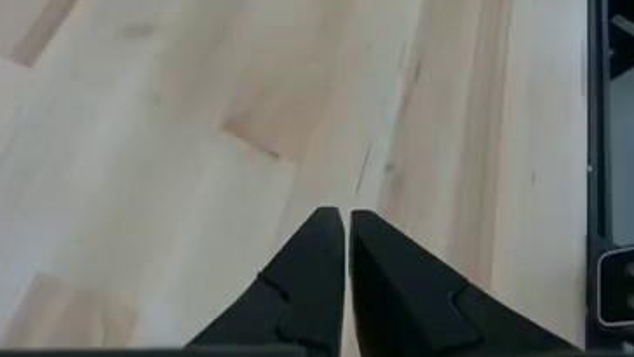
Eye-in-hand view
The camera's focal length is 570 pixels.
what depth is the spot at (x=270, y=145) at
I need it in centimetres. A rough figure will do. Digits only.
Answer:
28
I want the depth gap: how far behind the spot at (x=206, y=223) is the spot at (x=403, y=129), in centimetres? A rough figure will do. Digits only.
Answer:
7
Estimate how far the spot at (x=502, y=115) lies from the spot at (x=25, y=74) in the physical scene. I need it in centimetres. A rough figure will do. Digits only.
Answer:
27
